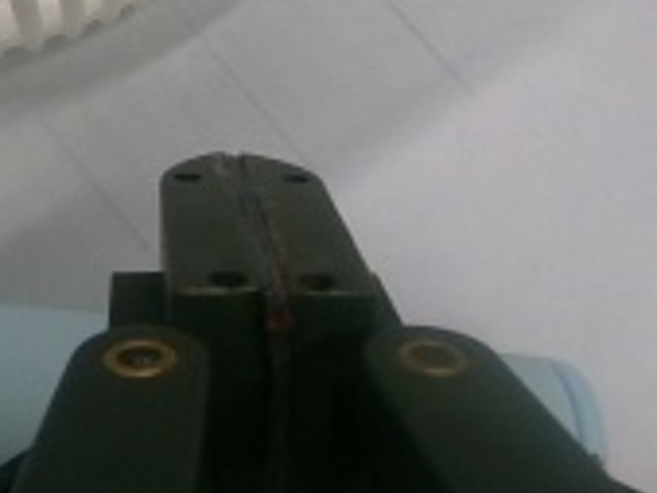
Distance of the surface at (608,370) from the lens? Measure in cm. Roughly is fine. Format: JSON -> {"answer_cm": 15}
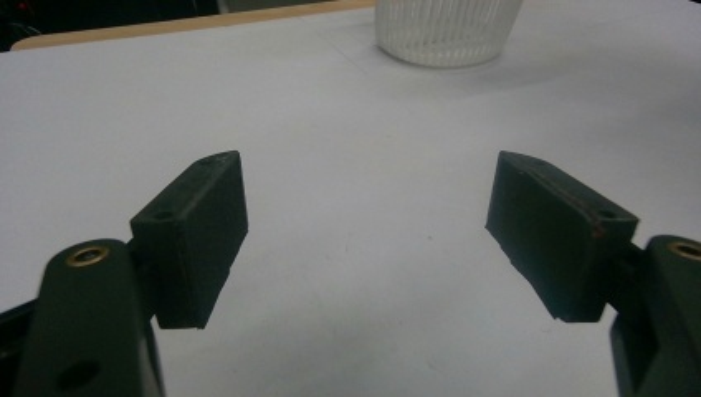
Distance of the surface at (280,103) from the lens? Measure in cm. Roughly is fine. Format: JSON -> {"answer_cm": 27}
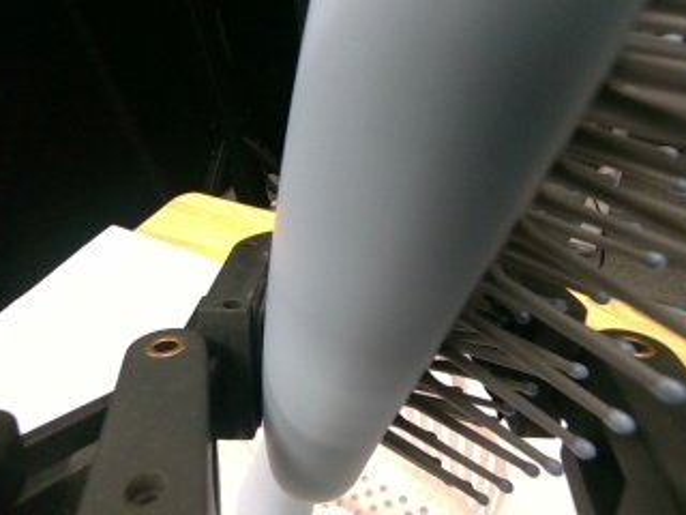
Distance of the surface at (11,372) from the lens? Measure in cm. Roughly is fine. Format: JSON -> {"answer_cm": 36}
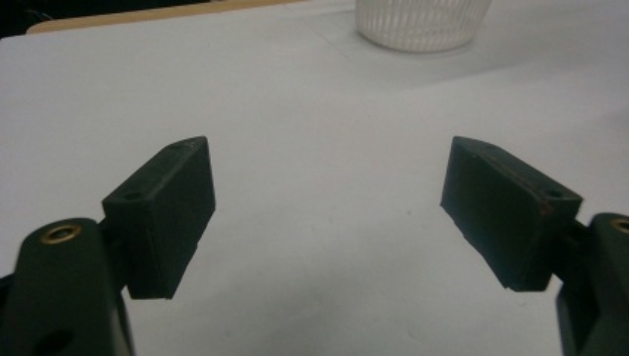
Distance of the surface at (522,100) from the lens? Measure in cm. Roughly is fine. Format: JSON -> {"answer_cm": 26}
